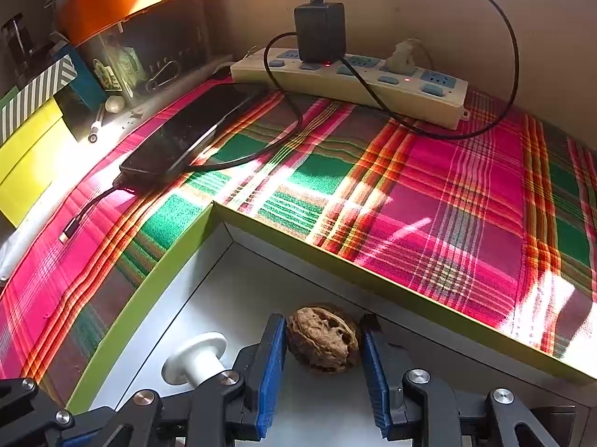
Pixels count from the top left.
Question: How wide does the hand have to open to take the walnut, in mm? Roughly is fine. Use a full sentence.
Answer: The walnut is approximately 27 mm in width.

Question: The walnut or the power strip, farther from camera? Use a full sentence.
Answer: Looking at the walnut and the power strip, the one further back is the power strip.

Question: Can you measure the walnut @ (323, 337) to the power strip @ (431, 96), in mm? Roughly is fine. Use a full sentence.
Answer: Measured point to point, the walnut @ (323, 337) and the power strip @ (431, 96) are 215 mm apart.

